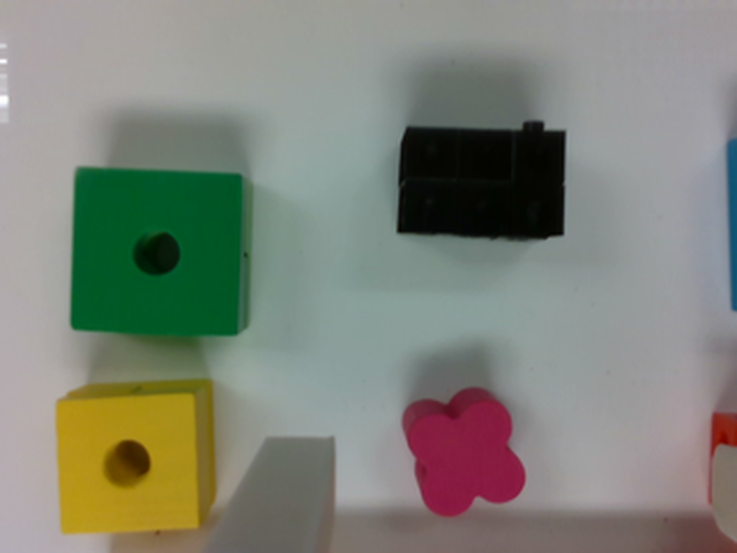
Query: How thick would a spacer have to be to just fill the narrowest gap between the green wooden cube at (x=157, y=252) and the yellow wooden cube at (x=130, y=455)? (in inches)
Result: 0.8
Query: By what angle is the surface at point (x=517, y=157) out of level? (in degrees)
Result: 2
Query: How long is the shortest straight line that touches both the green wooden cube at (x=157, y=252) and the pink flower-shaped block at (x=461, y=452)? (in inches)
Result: 2.8
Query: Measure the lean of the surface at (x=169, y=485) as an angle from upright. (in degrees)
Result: 89
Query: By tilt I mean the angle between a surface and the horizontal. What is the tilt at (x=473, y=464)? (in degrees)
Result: 1
